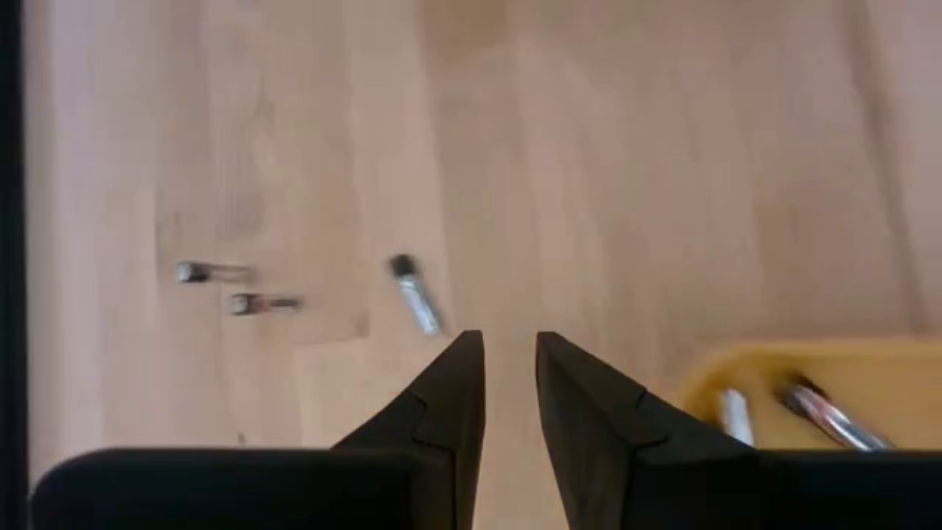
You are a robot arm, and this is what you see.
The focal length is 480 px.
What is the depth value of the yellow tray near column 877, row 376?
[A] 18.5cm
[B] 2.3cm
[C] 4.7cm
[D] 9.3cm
[A]
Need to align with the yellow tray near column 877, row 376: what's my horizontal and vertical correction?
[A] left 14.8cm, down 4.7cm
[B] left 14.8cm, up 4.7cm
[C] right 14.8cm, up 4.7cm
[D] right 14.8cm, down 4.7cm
[D]
